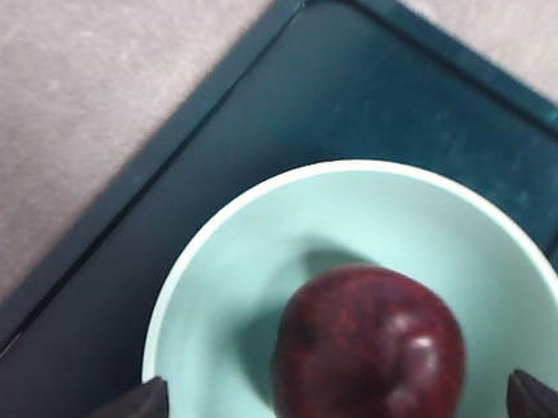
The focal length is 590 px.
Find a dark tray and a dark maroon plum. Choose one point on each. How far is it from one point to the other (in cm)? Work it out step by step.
Dark tray: at (408, 90), depth ≈ 25.7 cm
Dark maroon plum: at (369, 369), depth ≈ 16.3 cm
Offset across the image ≈ 10.4 cm
Depth offset = 25.7 − 16.3 = 9.4 cm
Straight-line distance = √(offset across the image² + depth offset²) = √(10.4² + 9.4²) = 14.0 cm
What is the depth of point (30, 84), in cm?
24.0
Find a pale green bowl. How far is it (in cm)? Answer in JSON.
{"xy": [239, 260], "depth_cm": 19.2}
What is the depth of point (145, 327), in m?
0.215
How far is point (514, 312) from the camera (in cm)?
19.0
